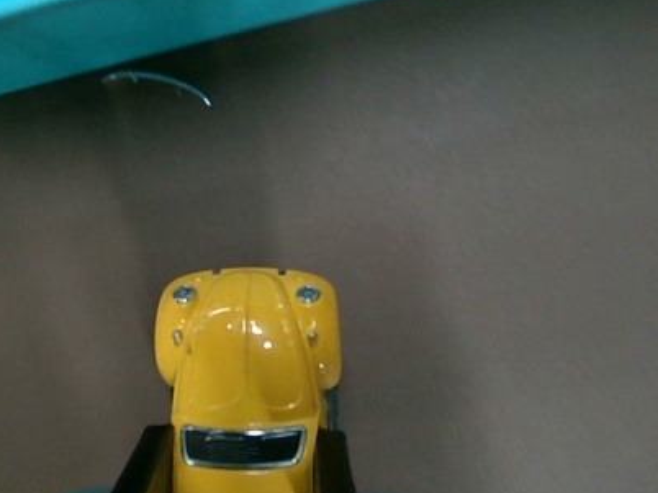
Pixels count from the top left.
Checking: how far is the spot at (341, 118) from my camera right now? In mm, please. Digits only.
231
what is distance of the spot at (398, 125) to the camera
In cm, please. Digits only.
23.0
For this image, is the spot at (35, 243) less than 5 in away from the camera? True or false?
False
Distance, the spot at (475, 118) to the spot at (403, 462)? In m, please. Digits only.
0.132
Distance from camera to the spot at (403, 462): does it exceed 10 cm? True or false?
True
